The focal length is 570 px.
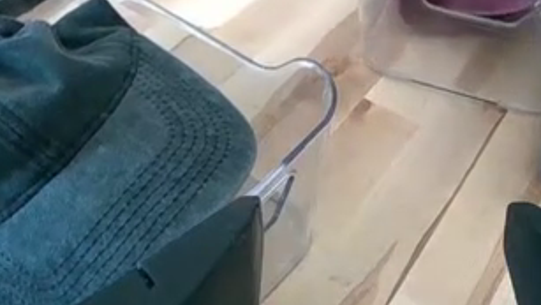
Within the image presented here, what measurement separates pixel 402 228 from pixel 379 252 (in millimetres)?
21

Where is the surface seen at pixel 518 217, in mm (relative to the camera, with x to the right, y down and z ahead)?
(44, 12, 97)

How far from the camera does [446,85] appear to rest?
1.241 feet

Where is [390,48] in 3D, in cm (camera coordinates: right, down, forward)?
(8.1, -7.0, 37.4)

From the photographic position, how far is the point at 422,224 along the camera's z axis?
1.046 ft

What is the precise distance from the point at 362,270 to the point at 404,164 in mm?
77

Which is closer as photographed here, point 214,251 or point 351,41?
point 214,251

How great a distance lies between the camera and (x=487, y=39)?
0.329 meters

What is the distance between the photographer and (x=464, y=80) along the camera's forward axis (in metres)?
0.368

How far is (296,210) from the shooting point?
332 millimetres

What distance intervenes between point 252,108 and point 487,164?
157 millimetres

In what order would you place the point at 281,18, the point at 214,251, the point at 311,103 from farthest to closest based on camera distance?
the point at 281,18 → the point at 311,103 → the point at 214,251

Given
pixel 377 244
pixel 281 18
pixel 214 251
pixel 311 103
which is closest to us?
pixel 214 251

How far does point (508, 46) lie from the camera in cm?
32.6

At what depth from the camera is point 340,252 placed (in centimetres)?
31.2

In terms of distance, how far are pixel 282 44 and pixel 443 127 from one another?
13.6cm

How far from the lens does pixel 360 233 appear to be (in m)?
0.319

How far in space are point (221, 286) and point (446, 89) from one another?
0.334 m

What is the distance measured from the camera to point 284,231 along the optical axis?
0.323 m

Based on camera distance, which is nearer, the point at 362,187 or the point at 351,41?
the point at 362,187

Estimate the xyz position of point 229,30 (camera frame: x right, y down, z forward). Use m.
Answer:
(-0.030, -0.093, 0.439)

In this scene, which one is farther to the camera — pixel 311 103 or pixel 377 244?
pixel 311 103

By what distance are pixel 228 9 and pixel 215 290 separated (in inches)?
15.87
